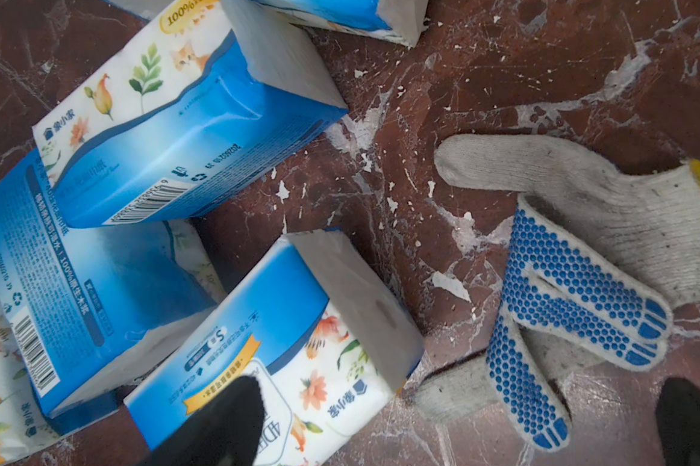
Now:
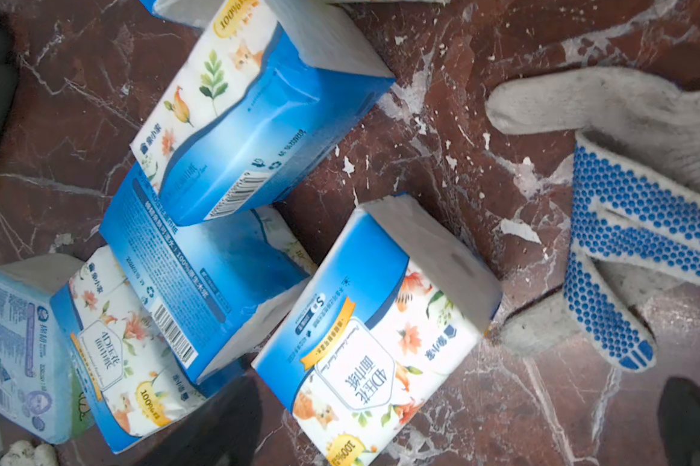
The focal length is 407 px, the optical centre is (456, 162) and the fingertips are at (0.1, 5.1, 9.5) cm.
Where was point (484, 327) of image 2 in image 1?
[398, 385]
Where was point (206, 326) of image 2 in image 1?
[78, 348]
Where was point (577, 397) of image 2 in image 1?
out of view
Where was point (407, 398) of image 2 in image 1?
[300, 459]
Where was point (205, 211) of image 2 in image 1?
[106, 215]
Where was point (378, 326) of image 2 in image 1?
[280, 372]
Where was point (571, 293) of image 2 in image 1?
[494, 359]
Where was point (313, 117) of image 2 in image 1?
[252, 134]
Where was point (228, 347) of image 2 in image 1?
[100, 376]
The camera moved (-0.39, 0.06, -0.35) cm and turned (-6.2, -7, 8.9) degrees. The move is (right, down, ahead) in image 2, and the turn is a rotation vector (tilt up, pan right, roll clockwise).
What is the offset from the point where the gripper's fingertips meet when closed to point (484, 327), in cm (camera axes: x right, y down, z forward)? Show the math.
Same point in image 1: (398, 385)
Lens distortion: small
With the camera's turn undone = (398, 385) rotated by (6.2, 7, -8.9) degrees = (479, 332)
Parallax in x = 479 - 484 = -5 px, too small to triangulate
Estimated depth ≈ 21.1 cm
Right of the camera ≈ 1.5 cm
Down from the camera ≈ 8.0 cm
Offset = (right, down, depth) - fingertips = (1.5, 8.0, 21.1) - (0.1, 5.1, 9.5) = (1.4, 2.9, 11.6) cm
Between the fingers? no
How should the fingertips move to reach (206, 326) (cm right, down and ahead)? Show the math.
Same point in image 1: (78, 348)
Lens distortion: small
With the camera's turn undone = (78, 348) rotated by (6.2, 7, -8.9) degrees = (200, 328)
Parallax in x = 200 - 206 = -6 px, too small to triangulate
Estimated depth ≈ 26.4 cm
Right of the camera ≈ -16.2 cm
Down from the camera ≈ 9.9 cm
Offset = (right, down, depth) - fingertips = (-16.2, 9.9, 26.4) - (0.1, 5.1, 9.5) = (-16.3, 4.8, 16.9) cm
Between the fingers? no
